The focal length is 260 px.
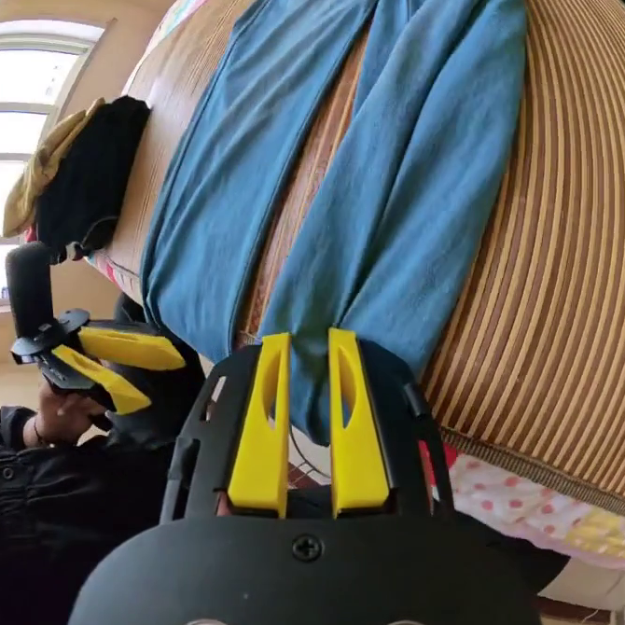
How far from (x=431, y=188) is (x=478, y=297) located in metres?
0.080

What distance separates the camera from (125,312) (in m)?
0.583

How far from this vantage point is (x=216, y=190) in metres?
0.292

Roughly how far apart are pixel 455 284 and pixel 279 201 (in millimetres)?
183

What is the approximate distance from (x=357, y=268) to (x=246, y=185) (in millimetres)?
175

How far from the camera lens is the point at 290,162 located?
0.789 feet

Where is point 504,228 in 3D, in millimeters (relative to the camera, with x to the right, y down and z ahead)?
(129, -61, 147)

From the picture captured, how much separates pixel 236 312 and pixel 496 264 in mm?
237

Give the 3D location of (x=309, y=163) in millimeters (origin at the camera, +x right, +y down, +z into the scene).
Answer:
(-3, -145, 235)

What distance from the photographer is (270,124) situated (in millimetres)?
251

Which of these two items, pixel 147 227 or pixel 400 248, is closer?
pixel 400 248

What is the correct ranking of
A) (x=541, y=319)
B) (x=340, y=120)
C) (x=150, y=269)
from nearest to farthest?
(x=541, y=319) → (x=340, y=120) → (x=150, y=269)

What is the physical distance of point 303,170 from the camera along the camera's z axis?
23.8cm

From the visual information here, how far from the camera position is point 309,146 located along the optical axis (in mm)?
235

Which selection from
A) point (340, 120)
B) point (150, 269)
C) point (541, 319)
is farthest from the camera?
point (150, 269)

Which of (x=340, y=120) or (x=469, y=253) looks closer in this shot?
(x=469, y=253)

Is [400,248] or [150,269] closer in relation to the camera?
[400,248]

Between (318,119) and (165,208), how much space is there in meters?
0.268

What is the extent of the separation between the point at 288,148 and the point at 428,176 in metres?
0.148

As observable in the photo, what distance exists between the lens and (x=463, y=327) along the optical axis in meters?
0.163

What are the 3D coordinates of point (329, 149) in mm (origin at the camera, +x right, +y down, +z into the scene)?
(16, -152, 220)

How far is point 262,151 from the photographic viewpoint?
0.262 meters

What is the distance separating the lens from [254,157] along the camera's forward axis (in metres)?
0.268
